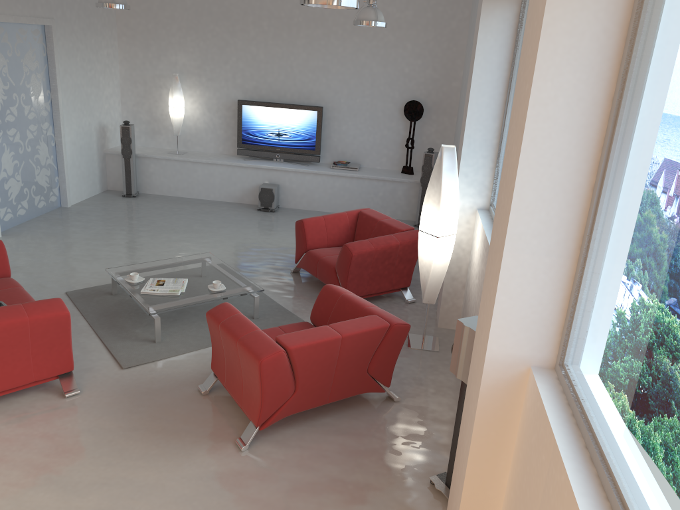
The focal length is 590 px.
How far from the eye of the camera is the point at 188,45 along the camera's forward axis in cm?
933

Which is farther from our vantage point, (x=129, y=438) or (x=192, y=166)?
(x=192, y=166)

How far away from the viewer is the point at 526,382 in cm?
264

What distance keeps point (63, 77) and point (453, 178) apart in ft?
20.0

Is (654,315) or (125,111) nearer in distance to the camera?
(654,315)

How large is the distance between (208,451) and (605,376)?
2.58 m

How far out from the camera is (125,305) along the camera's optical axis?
5.62 meters

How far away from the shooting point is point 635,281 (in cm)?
188

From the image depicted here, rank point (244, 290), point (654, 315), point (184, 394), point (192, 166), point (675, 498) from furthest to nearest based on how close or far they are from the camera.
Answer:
1. point (192, 166)
2. point (244, 290)
3. point (184, 394)
4. point (654, 315)
5. point (675, 498)

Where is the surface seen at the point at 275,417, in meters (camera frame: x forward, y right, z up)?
(3.80, -0.42, -1.05)

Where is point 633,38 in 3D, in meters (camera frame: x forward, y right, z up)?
(2.09, 1.04, 0.77)

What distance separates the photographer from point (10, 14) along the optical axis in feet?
22.8

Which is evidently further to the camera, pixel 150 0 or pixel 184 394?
pixel 150 0

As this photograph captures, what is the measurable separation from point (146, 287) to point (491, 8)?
375 centimetres

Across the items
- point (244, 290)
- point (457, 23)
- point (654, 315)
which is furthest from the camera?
point (457, 23)

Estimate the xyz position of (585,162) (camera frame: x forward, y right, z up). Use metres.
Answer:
(2.30, 0.96, 0.36)

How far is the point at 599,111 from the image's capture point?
7.32 feet

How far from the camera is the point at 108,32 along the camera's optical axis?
30.1 feet

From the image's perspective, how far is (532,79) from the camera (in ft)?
7.31

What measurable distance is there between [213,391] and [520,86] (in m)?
3.08

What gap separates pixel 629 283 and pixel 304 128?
25.5 feet

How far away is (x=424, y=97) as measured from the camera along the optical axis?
9.10 metres

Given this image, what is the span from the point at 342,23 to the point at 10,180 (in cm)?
513
